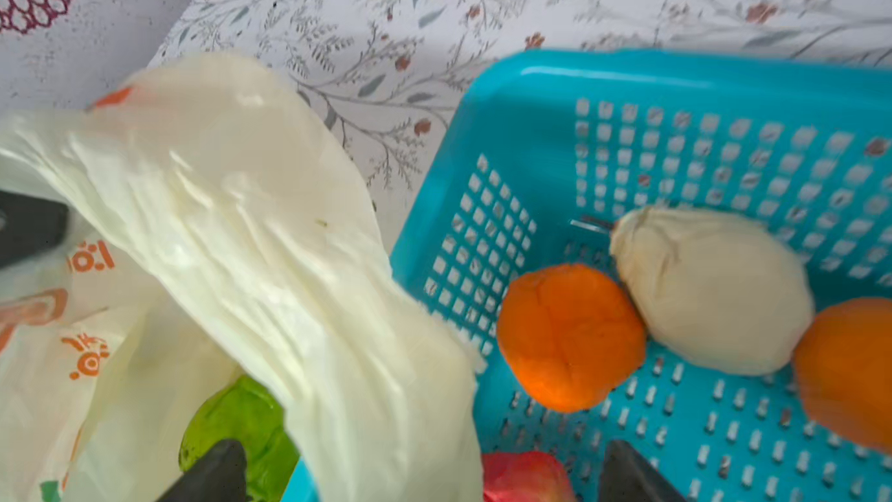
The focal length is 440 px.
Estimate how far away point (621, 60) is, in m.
0.190
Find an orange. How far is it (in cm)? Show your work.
Position in the image: (572, 337)
Opposite edges: (511, 368), (629, 299)
Span in the image = sqrt((629 - 511)**2 + (368 - 299)**2) = 137 px
Real span ~ 6.4 cm
Depth = focal length * real span / span in the image = 440 * 6.4 / 137 = 20.6 cm
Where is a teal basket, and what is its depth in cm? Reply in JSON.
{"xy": [891, 170], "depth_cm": 16.1}
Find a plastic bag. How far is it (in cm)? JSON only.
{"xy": [205, 223], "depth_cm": 11.2}
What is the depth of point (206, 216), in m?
0.113
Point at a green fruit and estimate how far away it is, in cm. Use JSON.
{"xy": [244, 415], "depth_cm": 24.7}
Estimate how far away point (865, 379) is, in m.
0.161
